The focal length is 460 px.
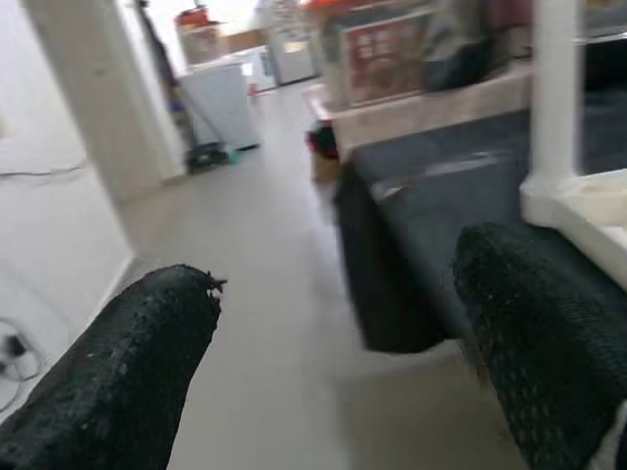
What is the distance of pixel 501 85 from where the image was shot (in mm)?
1124

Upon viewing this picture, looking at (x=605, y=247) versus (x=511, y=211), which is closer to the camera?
(x=605, y=247)

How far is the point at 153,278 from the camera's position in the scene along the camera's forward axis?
0.09 metres

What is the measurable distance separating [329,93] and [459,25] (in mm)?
349

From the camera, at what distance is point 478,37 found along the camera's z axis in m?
1.11

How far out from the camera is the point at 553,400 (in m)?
0.07

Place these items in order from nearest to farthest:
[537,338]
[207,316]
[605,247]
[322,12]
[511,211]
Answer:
1. [537,338]
2. [207,316]
3. [605,247]
4. [511,211]
5. [322,12]

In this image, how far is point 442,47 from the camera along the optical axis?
1091 millimetres

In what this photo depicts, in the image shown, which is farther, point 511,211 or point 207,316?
point 511,211

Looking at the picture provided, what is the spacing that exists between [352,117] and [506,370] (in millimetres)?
1102

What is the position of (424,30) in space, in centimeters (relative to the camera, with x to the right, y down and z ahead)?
(26.2, -48.4, 108.3)

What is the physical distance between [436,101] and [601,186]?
73.5 cm

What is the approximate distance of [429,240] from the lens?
0.49 meters

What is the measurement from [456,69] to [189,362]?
3.827ft

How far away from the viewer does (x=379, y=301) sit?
89.2 centimetres

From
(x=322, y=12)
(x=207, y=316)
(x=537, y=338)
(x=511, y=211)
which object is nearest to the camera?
(x=537, y=338)

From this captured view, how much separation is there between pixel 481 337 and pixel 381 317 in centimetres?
83.7

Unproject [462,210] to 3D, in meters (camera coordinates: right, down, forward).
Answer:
(0.176, -0.028, 0.539)

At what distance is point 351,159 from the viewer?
820mm

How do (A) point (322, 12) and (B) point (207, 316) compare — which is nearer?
(B) point (207, 316)

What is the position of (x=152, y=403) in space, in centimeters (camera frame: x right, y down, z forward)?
(-2.5, 2.6, 6.8)

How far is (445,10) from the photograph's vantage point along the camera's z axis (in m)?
1.07

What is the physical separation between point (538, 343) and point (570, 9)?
38.6 centimetres
